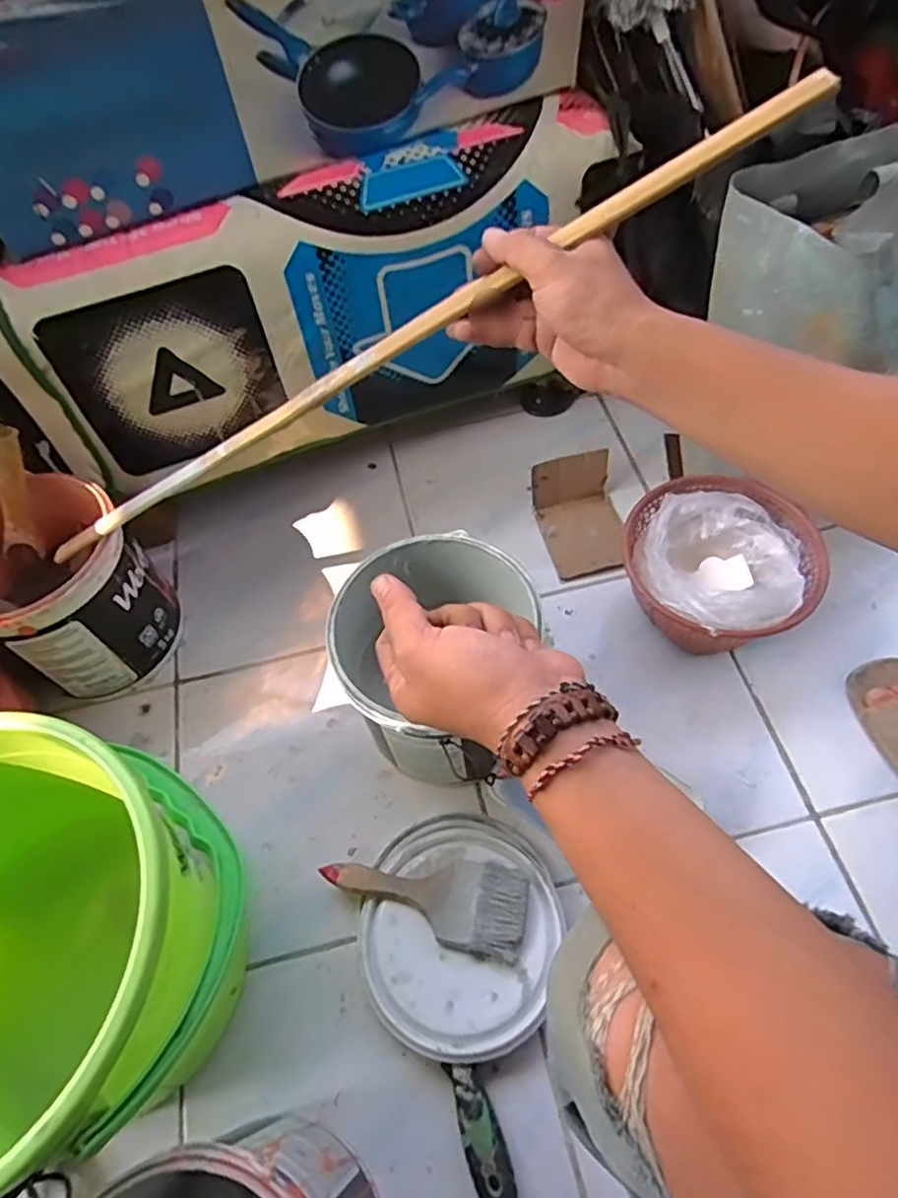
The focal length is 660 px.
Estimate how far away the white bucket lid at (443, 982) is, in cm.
56.5
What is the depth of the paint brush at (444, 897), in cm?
56.7
